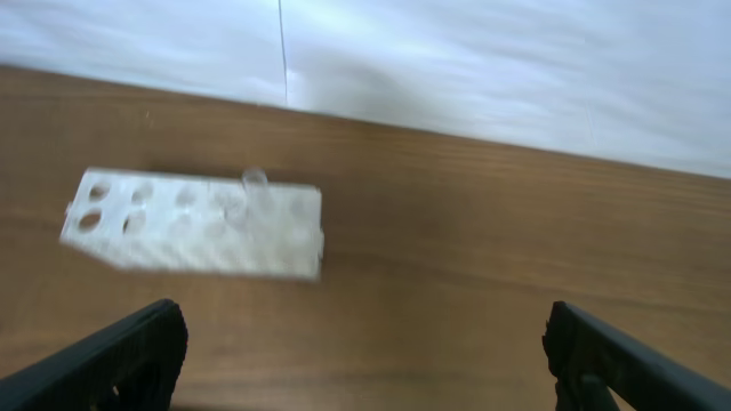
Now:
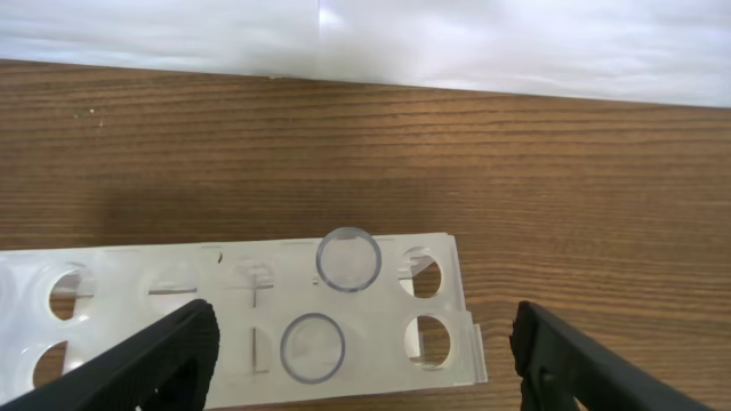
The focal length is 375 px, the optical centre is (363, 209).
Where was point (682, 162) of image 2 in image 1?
[520, 183]
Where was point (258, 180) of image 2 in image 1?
[241, 165]
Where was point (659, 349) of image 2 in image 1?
[473, 291]
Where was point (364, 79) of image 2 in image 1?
[317, 111]
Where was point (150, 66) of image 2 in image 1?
[184, 91]
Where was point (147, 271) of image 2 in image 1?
[177, 191]
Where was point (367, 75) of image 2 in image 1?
[319, 109]
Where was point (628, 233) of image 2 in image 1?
[471, 222]
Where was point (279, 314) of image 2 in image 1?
[235, 217]
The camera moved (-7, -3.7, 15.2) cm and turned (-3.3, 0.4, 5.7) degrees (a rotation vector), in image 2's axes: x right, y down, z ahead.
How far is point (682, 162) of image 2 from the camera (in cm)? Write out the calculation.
In image 1: (520, 183)
Lens distortion: small
Corrected for the turn = (520, 183) rotated by (3.3, -0.4, -5.7) degrees = (514, 146)
Parallax in x = 514 - 682 = -168 px
Pixels from centre = 514 - 363 = 151 px
Depth = (focal length * move right - pixels from centre * move ahead) / parallax = (375 * (-7) - 151 * 15.2) / (-168) = (-2625 - 2295.2) / (-168) = -4920.2 / (-168) = 29.3 cm
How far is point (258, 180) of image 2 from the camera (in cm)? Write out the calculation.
In image 1: (241, 165)
Lens distortion: small
Corrected for the turn = (241, 165) rotated by (3.3, -0.4, -5.7) degrees = (232, 155)
Parallax in x = 232 - 258 = -26 px
Pixels from centre = 232 - 363 = -131 px
Depth = (focal length * move right - pixels from centre * move ahead) / parallax = (375 * (-7) - (-131) * 15.2) / (-26) = (-2625 - (-1991.2)) / (-26) = -633.8 / (-26) = 24.4 cm
